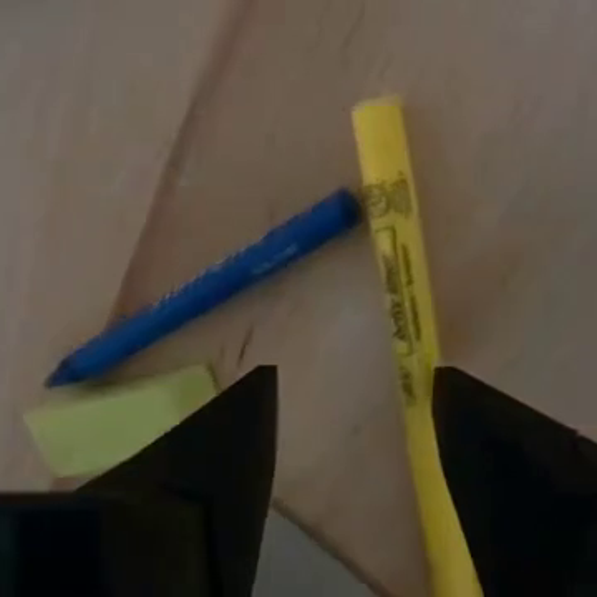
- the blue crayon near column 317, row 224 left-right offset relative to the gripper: Left 1.0cm
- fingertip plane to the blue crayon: 0.9cm
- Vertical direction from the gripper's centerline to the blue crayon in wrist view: Up
